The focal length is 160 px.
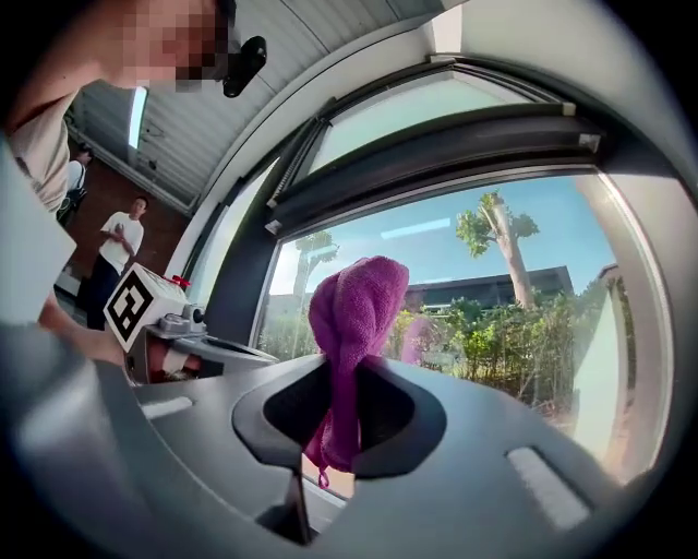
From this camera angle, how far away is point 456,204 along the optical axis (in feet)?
0.965

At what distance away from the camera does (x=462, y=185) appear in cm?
26.7

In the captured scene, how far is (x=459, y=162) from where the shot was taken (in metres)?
0.248

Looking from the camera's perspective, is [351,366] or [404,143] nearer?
[351,366]

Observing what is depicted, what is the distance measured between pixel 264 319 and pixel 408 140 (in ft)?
1.894

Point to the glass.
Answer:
[502,272]

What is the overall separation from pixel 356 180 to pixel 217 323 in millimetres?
467

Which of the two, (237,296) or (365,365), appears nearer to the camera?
(365,365)

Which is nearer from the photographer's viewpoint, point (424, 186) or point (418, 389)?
point (418, 389)

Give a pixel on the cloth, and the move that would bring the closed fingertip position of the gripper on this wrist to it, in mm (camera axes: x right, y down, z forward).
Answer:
(356, 311), offset (14, -31, -6)

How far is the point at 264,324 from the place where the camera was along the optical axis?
447 mm

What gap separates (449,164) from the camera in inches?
10.16

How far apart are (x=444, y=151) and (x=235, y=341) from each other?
62.9cm

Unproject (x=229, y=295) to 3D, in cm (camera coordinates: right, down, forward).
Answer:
(-29.6, 5.1, 37.3)

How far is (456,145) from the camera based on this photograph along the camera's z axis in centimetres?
22.3

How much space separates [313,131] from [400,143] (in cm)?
71.8

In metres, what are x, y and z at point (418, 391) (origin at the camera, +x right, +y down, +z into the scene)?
(0.032, 0.052, 0.061)

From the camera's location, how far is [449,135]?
23.1 centimetres

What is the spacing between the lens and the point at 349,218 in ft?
1.349
